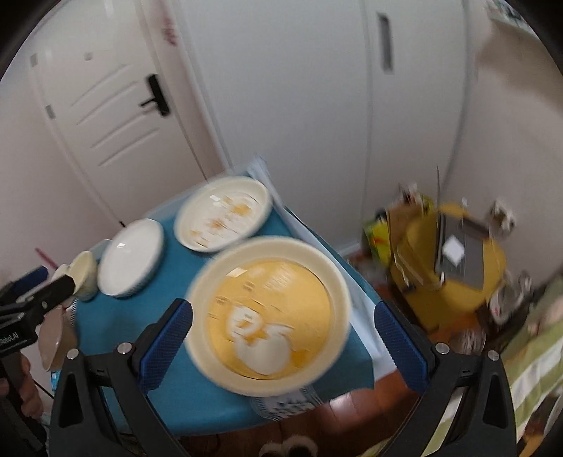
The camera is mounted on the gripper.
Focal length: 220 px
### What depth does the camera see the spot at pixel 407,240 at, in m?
0.655 metres.

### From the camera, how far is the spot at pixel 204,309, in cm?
24.6 centimetres.

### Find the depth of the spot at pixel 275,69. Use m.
0.359 metres.

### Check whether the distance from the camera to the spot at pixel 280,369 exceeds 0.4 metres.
Nope.

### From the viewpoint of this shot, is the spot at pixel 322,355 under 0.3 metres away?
Yep.

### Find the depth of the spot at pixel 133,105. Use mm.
733 millimetres.

